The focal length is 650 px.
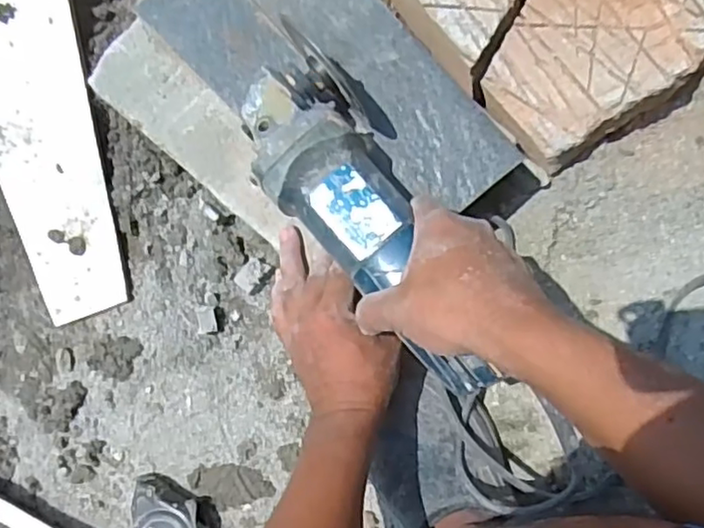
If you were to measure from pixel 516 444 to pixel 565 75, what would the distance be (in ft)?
1.008

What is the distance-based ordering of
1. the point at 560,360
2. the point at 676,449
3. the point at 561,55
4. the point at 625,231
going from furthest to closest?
the point at 625,231 > the point at 561,55 > the point at 560,360 > the point at 676,449

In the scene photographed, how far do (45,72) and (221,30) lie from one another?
0.192 metres

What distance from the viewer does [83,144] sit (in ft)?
1.944

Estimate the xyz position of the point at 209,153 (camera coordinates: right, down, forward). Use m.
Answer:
(-0.114, -0.088, 0.521)

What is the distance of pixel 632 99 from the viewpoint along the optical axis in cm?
50.2

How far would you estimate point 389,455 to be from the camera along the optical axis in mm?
511

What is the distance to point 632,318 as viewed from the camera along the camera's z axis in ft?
1.839

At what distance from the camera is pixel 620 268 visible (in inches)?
22.28

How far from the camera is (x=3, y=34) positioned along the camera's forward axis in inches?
23.48

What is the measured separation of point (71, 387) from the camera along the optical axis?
601mm

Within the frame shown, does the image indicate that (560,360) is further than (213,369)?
No

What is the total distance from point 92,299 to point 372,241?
0.321 meters

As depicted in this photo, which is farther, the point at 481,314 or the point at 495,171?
the point at 495,171

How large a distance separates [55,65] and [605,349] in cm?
53.0

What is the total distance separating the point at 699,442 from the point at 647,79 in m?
0.318

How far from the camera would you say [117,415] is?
1.945 ft

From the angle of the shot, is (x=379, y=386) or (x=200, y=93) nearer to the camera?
(x=379, y=386)

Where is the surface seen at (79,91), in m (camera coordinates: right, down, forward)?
(-0.246, -0.155, 0.588)

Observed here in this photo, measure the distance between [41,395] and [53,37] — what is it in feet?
1.089

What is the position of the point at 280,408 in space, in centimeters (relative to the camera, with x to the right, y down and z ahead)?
(-6.5, 13.0, 57.6)

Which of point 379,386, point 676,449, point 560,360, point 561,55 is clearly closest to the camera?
point 676,449

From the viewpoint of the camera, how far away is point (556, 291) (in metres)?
0.570
